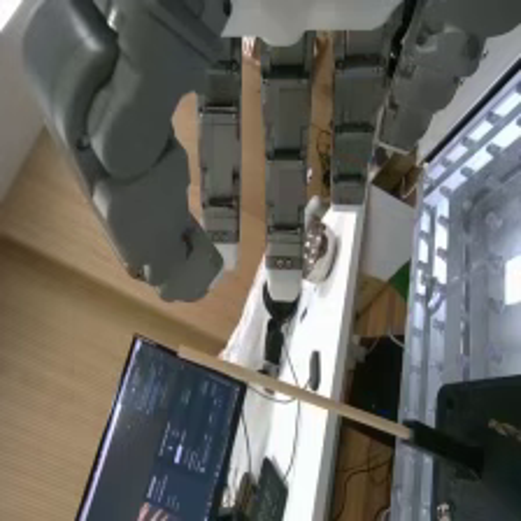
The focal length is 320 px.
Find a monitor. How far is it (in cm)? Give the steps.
Position in the image: (166, 452)
Endpoints: (107, 428), (227, 466)
Size in the image = √((227 - 107)² + (466 - 428)²) = 126 px
Actual size ≈ 32.0 cm
Depth = focal length · actual size / size in the image = 320 · 32.0 / 126 = 81.3 cm
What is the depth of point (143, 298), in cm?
236.8
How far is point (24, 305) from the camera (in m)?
2.361
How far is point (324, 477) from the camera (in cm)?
51.7
